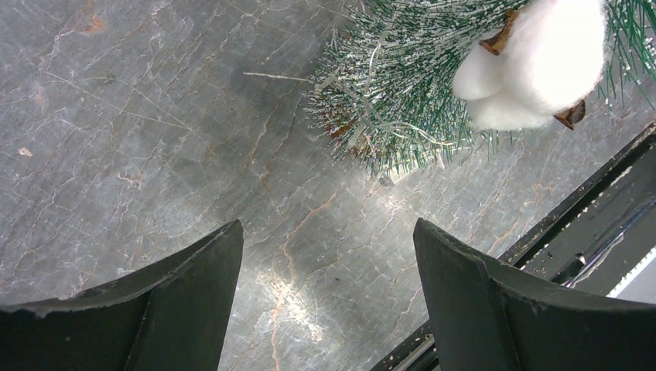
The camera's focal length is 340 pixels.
Query: Euclidean distance, fingertips → the cotton boll near (479, 73)?
Result: ~0.085m.
Query: Current distance from fingertips to the white cotton ornament near (552, 53)?
Result: ~0.101m.
